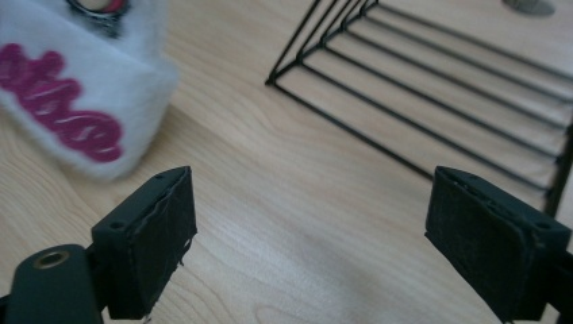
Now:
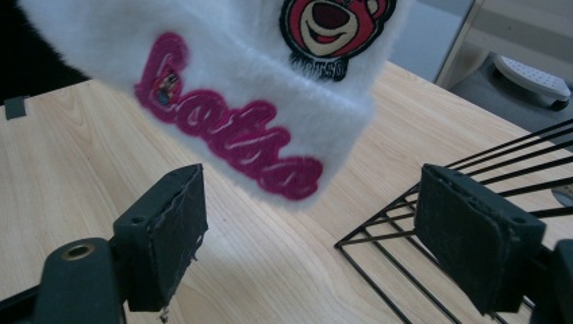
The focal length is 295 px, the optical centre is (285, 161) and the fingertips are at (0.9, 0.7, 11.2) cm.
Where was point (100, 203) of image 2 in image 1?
out of view
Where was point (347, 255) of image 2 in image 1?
[284, 89]
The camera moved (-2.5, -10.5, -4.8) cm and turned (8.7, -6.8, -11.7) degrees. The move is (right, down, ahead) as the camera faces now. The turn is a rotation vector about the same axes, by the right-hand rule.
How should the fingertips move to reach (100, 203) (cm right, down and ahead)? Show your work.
Same point in image 1: out of view, so can't triangulate
Depth ≈ 29.2 cm
Right of the camera ≈ -18.5 cm
Down from the camera ≈ 4.2 cm
Offset = (right, down, depth) − fingertips = (-18.5, 4.2, 29.2) − (0.9, 0.7, 11.2) = (-19.4, 3.5, 18.0) cm
Would closing now pinch that exact spot? no
